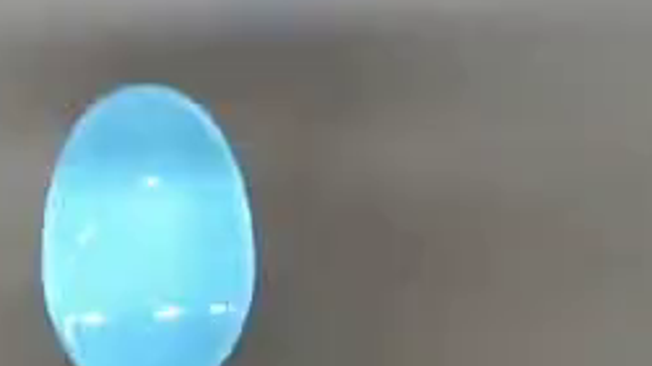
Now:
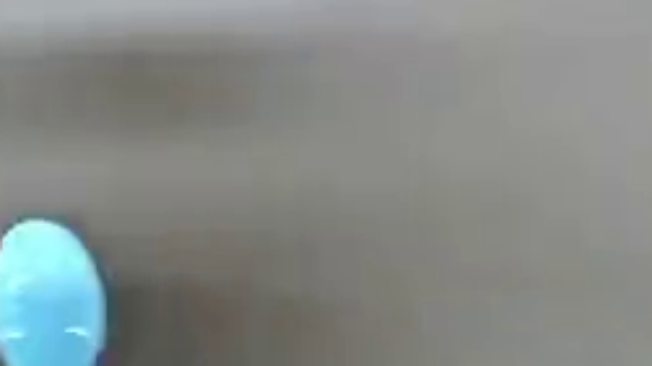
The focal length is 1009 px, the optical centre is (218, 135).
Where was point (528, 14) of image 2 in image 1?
out of view
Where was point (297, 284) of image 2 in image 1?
out of view
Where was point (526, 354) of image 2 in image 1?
out of view
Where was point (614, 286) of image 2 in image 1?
out of view
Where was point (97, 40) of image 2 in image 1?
out of view
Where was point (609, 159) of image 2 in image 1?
out of view
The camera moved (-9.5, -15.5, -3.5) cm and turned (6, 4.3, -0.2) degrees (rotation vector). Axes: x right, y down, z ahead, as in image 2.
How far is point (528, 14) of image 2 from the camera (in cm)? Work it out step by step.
Same point in image 1: out of view, so can't triangulate
Depth ≈ 30.6 cm
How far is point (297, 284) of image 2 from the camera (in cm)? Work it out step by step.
Same point in image 1: out of view, so can't triangulate
Depth ≈ 31.0 cm
